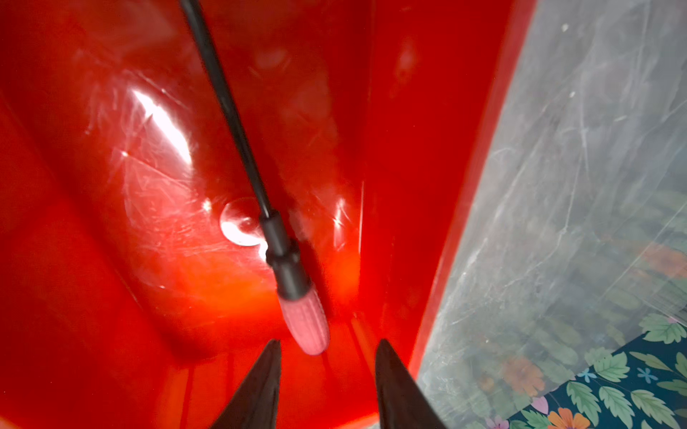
the black shaft @ <213, 66> relative offset (hand frame) (cm; positive means right and up and forward): -3.8, 9.3, 2.3
